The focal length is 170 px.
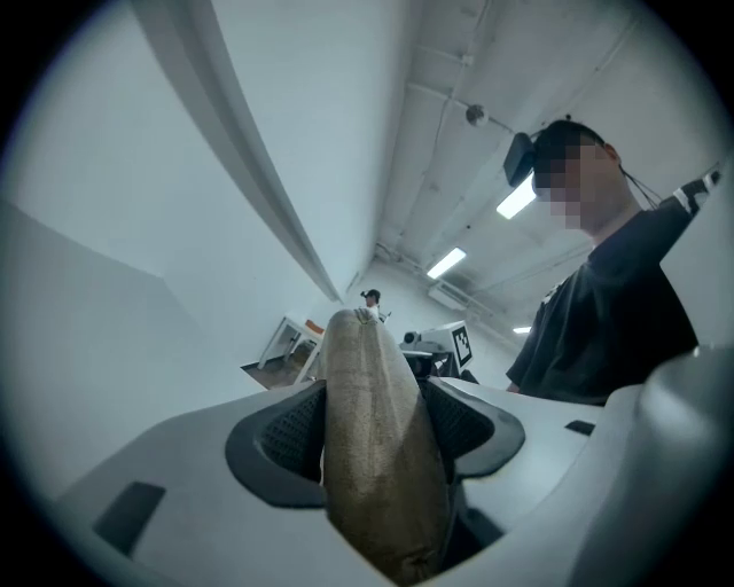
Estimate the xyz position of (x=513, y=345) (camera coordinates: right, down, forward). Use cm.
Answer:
(474.2, 180.6, 480.5)

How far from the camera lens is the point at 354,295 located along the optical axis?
16.804ft

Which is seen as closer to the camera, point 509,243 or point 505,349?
point 509,243

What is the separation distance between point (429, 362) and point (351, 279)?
3.943 metres

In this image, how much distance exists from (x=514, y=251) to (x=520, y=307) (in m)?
2.211

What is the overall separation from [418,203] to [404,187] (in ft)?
1.631

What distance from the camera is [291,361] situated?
288.2cm

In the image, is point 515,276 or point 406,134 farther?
point 515,276

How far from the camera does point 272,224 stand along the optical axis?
1.115 metres

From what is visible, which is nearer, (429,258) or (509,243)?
(509,243)

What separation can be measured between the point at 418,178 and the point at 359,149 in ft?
4.474

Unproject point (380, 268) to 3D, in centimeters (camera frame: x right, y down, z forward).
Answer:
(22.8, -74.6, 542.0)

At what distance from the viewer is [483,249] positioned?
3.252 metres

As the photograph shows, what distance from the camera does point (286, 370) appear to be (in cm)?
241.7

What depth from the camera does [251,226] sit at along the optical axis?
0.949 m

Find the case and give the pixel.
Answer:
[373,458]

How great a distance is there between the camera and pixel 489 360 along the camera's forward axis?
4732mm

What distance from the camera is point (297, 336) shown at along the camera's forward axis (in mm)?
2851
